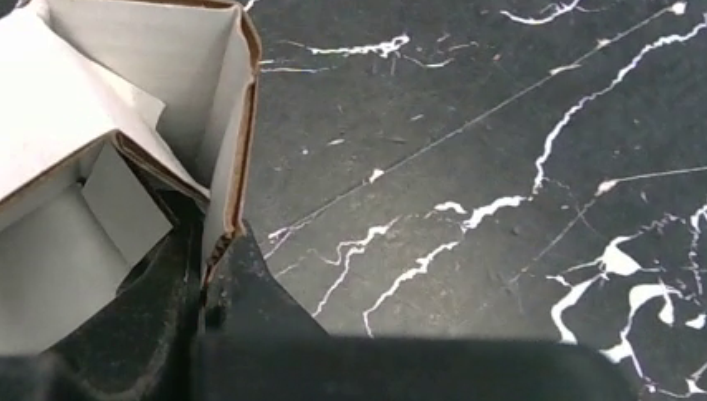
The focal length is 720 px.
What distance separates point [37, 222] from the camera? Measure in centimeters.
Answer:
Approximately 13.5 centimeters
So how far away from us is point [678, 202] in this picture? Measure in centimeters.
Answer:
Approximately 20.3 centimeters
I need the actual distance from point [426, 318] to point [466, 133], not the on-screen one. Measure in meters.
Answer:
Approximately 0.049 meters
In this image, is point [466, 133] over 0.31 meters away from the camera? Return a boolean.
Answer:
False
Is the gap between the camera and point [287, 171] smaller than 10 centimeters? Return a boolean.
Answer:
False
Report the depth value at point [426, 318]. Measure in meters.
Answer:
Approximately 0.173 meters
